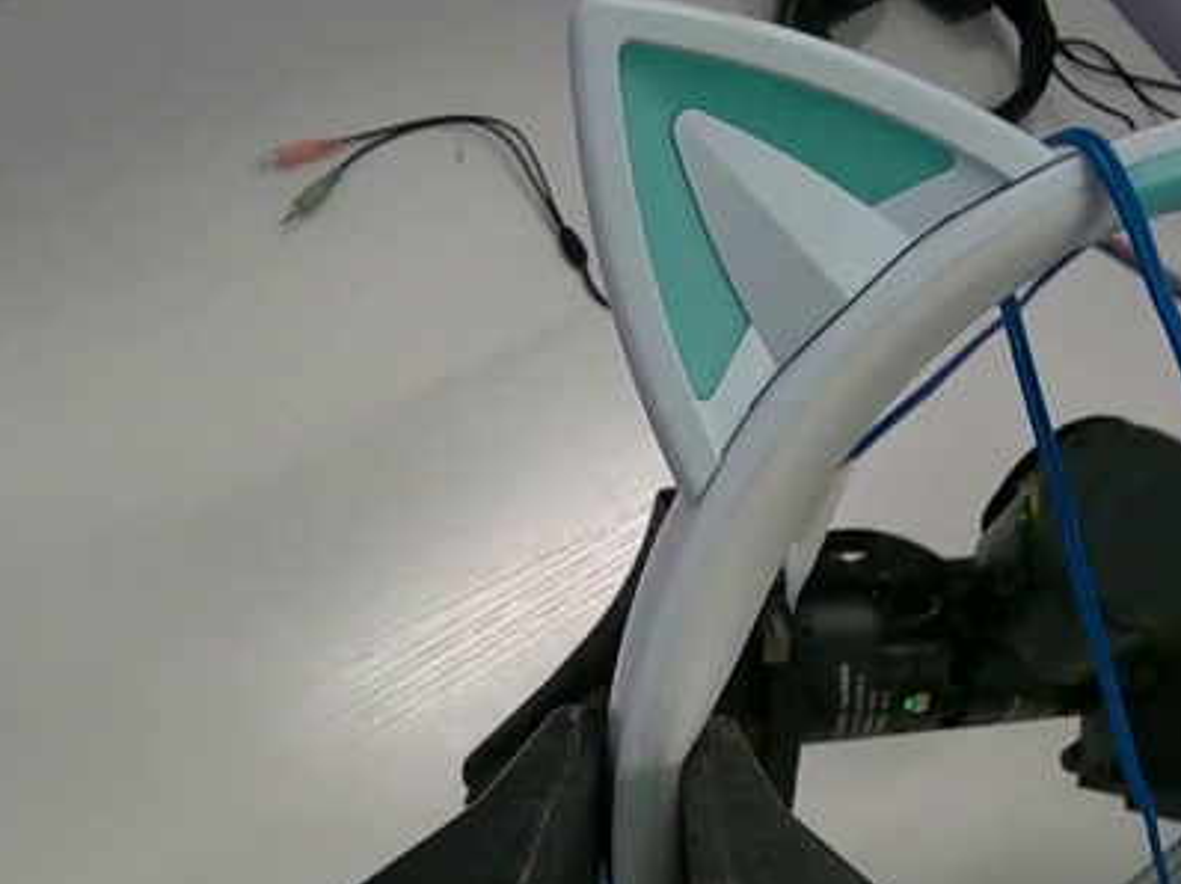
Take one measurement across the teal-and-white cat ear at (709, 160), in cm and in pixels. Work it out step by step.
Actual span ≈ 4.0 cm
Edge pixels: (574, 20), (844, 300)
Apparent span = √((844 − 574)² + (300 − 20)²) = 389 px
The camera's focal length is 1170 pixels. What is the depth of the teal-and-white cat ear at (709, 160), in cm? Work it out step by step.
Distance = focal length × actual span / apparent span = 1170 × 4.0 / 389 = 12.0 cm
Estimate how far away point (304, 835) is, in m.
0.49
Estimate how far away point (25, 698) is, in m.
0.49
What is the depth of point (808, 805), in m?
0.54
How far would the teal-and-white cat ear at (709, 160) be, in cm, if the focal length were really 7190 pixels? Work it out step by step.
Distance = focal length × actual span / apparent span = 7190 × 4.0 / 389 = 73.9 cm
